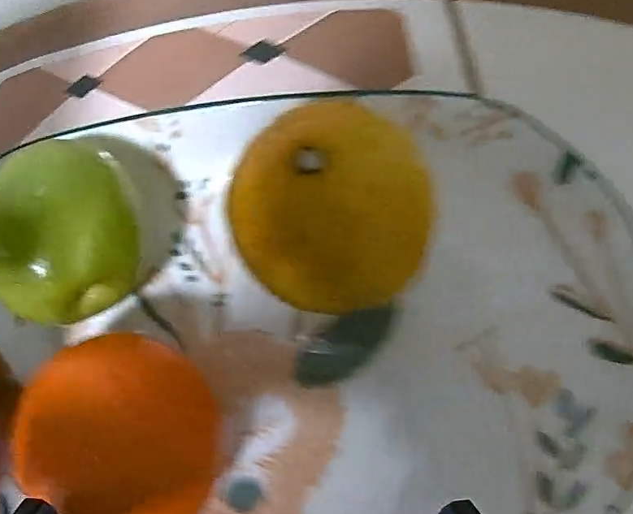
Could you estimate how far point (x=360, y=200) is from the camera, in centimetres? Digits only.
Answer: 11.3
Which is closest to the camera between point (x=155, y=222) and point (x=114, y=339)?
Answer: point (x=114, y=339)
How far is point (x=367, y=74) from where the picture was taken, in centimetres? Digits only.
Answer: 19.4
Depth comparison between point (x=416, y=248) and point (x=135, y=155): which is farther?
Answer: point (x=135, y=155)
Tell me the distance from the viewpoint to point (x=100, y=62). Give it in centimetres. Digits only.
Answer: 20.9
